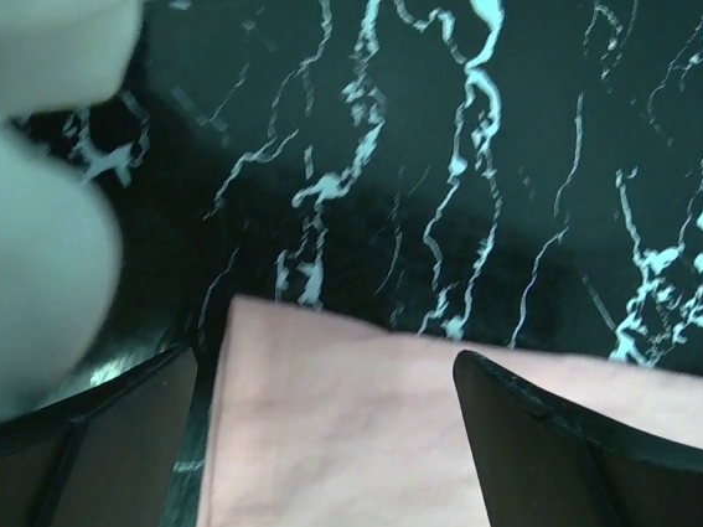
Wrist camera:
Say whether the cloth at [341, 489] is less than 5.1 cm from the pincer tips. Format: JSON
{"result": false}
